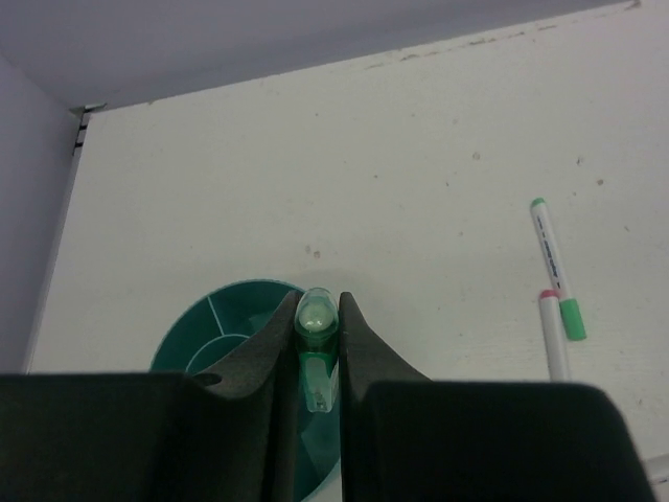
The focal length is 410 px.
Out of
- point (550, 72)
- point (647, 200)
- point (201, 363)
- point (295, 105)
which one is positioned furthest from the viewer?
point (295, 105)

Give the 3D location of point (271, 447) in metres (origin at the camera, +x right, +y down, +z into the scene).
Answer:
(-0.013, 0.035, 0.073)

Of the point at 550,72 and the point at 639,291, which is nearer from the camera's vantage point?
the point at 639,291

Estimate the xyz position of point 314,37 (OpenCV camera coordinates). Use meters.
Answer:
(-0.032, -0.256, 0.479)

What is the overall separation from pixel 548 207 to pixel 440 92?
167 millimetres

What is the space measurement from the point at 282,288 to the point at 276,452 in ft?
0.674

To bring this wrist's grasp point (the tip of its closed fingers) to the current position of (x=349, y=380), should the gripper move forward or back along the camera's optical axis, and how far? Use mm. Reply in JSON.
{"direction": "back", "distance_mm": 72}

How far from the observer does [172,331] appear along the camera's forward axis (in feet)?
0.945

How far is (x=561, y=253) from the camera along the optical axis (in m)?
0.339

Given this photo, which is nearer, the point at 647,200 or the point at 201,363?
the point at 201,363

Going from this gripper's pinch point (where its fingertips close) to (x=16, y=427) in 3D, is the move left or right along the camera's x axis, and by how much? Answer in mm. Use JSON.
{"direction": "left", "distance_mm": 18}

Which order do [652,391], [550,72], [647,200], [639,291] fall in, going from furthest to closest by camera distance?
[550,72], [647,200], [639,291], [652,391]

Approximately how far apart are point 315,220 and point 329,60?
220 millimetres

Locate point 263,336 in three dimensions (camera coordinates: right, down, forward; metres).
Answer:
(-0.020, 0.021, 0.104)

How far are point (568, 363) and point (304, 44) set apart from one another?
1.436ft

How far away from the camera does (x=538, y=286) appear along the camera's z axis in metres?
0.334

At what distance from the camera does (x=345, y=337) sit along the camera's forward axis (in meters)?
0.102

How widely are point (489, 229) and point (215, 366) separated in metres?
0.322

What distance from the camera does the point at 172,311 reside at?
39.9 cm

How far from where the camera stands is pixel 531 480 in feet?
0.097

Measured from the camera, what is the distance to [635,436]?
0.282 meters

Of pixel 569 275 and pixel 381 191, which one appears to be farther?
pixel 381 191

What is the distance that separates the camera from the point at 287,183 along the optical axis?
0.427 m

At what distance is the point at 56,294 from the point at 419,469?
1.694 feet

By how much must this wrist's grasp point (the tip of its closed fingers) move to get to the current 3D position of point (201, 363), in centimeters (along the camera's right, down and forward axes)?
(-7.8, 4.3, 10.2)

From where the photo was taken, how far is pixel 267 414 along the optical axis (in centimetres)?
6.9

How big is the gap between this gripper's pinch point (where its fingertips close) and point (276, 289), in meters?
0.143
